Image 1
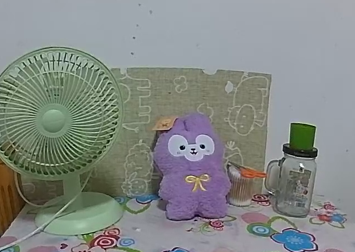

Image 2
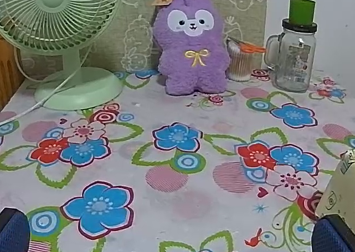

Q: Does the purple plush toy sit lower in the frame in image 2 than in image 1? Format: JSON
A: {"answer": "no"}
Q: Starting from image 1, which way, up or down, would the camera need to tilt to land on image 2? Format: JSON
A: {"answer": "down"}
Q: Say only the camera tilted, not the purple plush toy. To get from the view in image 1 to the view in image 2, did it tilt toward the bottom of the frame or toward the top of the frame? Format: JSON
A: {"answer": "toward the bottom of the frame"}
